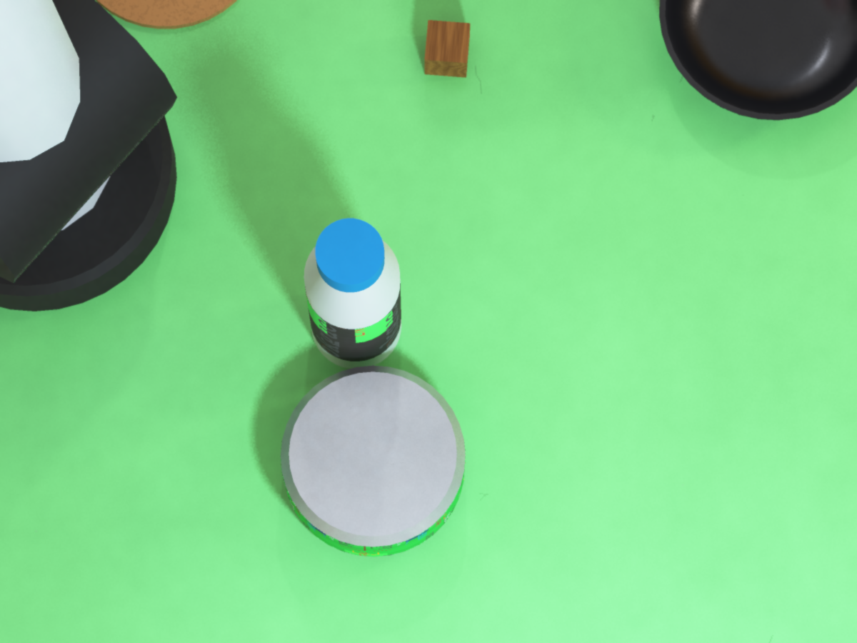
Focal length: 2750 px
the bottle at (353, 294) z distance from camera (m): 1.20
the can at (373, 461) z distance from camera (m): 1.26
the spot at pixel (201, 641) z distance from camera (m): 1.27
